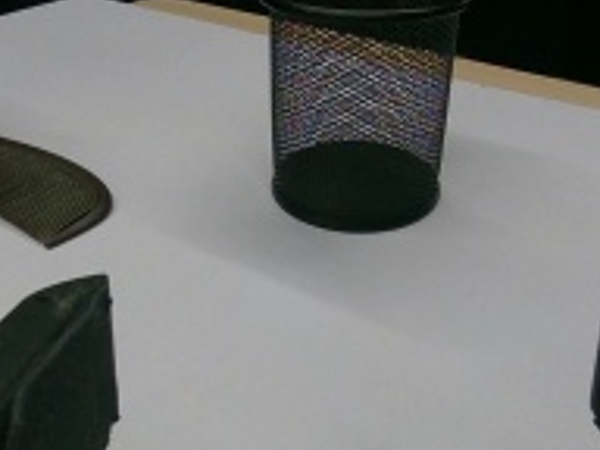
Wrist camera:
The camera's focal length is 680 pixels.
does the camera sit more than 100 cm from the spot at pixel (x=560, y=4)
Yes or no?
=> yes
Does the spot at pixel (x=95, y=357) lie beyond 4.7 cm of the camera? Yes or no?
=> yes
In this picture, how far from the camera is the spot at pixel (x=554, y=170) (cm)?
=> about 36 cm
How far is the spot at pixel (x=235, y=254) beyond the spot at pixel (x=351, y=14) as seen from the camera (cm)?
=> about 4 cm
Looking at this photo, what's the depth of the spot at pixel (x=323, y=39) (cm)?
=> about 27 cm
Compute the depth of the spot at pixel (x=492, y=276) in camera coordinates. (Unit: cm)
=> about 28 cm
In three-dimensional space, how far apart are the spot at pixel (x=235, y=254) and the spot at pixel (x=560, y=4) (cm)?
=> about 165 cm
